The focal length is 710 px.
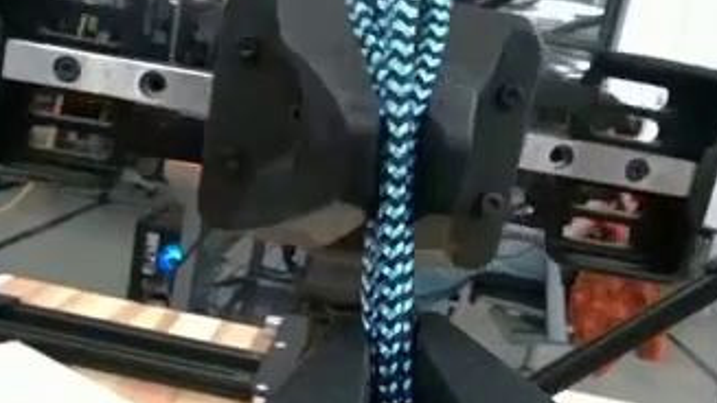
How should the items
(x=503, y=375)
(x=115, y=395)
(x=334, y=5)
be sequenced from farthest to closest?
(x=115, y=395) > (x=334, y=5) > (x=503, y=375)

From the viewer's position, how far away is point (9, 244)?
11.739ft

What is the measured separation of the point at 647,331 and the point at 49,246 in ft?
11.78

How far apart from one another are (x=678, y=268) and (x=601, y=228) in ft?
0.07

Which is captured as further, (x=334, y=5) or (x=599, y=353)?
(x=599, y=353)

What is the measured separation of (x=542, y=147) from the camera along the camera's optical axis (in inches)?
6.92

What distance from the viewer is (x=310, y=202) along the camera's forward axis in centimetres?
12.8

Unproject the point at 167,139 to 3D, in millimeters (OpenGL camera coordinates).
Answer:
(-49, 16, -179)

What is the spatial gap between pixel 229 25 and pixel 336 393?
0.323 feet

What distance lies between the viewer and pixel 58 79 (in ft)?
0.54

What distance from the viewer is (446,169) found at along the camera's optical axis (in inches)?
4.19

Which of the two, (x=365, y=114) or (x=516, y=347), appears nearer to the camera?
(x=365, y=114)

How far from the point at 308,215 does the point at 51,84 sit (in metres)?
0.08

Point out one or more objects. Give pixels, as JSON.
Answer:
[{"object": "cable", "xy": [391, 220]}]

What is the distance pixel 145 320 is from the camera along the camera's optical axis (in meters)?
0.77

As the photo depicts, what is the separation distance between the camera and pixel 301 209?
132 mm

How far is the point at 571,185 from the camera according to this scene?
189mm

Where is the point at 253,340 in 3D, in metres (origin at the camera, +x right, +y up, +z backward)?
(-0.115, -0.150, -0.755)
